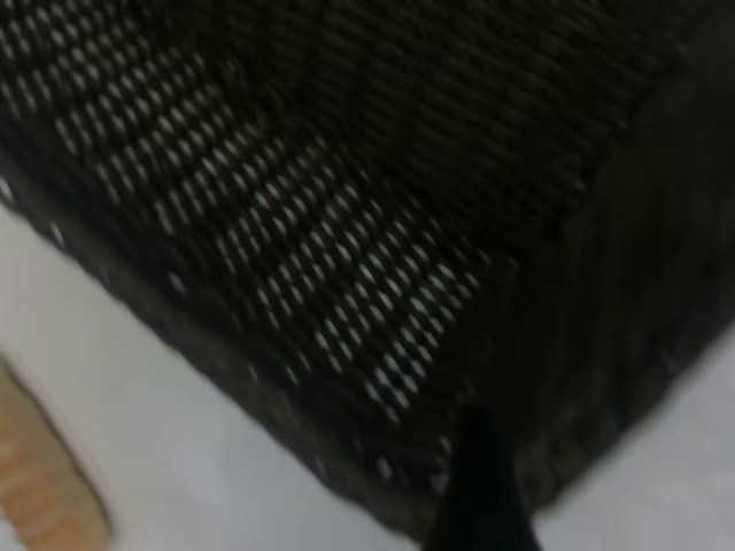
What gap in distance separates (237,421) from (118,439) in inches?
4.05

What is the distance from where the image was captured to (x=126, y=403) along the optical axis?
40.0cm

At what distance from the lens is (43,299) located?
1.340 ft

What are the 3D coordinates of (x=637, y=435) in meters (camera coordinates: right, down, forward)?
(0.096, 0.054, 0.246)

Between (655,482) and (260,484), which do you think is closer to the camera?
(655,482)

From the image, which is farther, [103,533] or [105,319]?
[103,533]

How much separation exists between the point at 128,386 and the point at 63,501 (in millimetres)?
118

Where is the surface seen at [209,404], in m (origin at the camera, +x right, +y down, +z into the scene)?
(-0.078, 0.064, 0.363)

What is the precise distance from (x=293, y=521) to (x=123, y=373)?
0.126m

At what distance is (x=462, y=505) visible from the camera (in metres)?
0.092

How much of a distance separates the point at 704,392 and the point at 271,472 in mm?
210

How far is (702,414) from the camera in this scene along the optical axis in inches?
9.11

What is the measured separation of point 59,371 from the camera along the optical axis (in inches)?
16.72

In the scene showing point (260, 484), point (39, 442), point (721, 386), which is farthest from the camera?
point (39, 442)

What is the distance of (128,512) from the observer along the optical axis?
43.8 cm

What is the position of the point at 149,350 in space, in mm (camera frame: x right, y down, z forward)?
(-112, 37, 373)

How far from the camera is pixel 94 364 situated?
0.403 m

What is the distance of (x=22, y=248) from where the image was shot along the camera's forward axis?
403 mm

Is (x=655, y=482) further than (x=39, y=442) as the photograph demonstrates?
No

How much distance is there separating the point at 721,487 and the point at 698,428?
0.022 m

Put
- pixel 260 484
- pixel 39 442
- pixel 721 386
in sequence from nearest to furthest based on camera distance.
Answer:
1. pixel 721 386
2. pixel 260 484
3. pixel 39 442

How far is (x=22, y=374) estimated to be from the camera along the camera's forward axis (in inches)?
17.65

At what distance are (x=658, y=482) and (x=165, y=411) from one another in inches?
9.90
